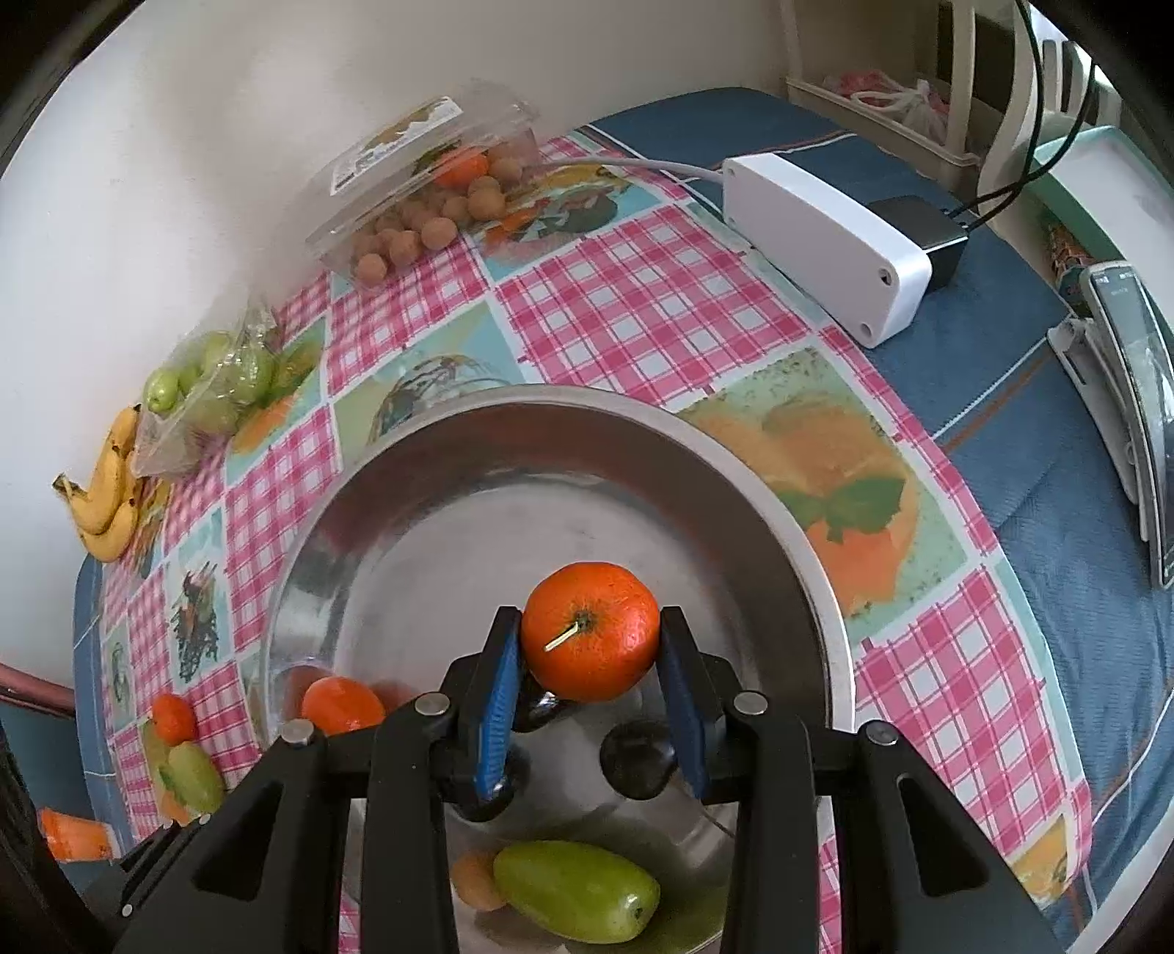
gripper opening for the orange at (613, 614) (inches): 1.3
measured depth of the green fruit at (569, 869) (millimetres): 105
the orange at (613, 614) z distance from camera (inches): 4.1
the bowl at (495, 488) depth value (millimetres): 182
